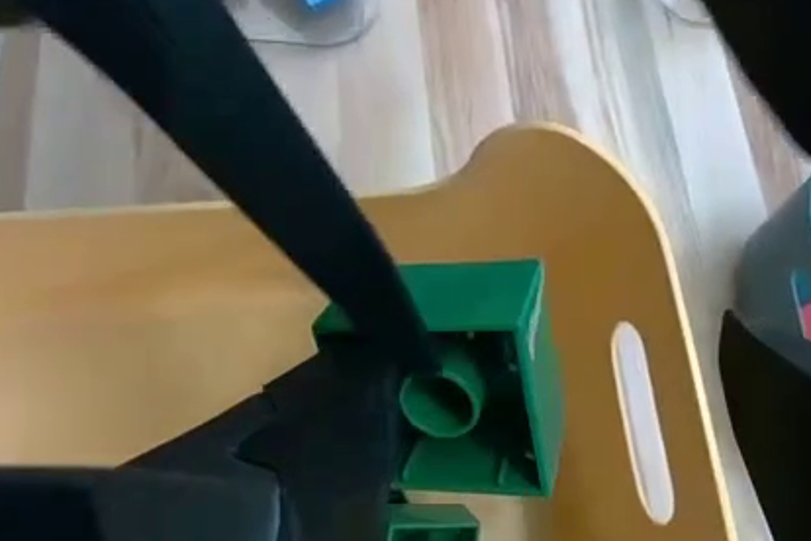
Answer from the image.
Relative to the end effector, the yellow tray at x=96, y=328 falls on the left.
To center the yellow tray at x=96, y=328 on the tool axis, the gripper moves 6.8 inches to the left and 2.7 inches down.
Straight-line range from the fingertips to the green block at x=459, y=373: 0.9 inches.
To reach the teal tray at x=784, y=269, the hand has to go right.
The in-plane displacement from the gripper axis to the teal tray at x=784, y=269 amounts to 4.4 inches to the right and 2.1 inches down.
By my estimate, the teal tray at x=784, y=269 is 10.7 inches from the camera.
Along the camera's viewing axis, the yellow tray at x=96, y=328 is 10.0 inches out.
